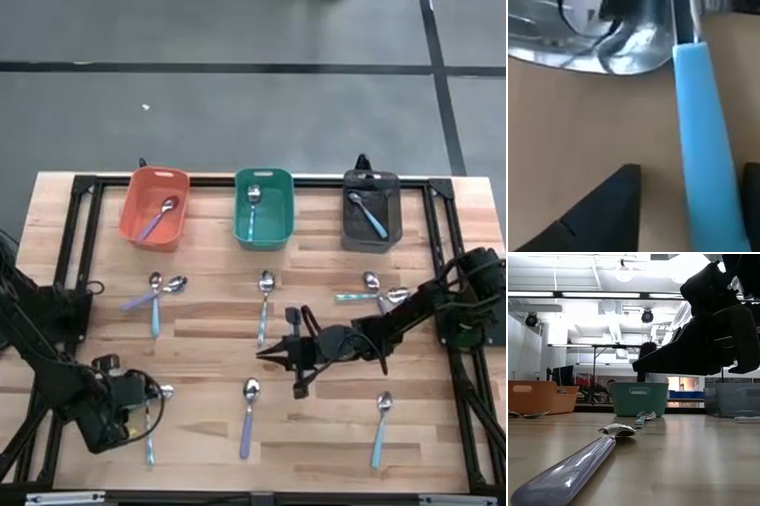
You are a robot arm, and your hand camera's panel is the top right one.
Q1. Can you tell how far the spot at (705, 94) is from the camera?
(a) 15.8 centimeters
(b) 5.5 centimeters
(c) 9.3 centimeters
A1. (c) 9.3 centimeters

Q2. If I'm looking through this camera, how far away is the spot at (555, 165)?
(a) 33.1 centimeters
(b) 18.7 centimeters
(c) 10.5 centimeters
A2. (c) 10.5 centimeters

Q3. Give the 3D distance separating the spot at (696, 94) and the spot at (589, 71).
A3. 2.4 centimeters

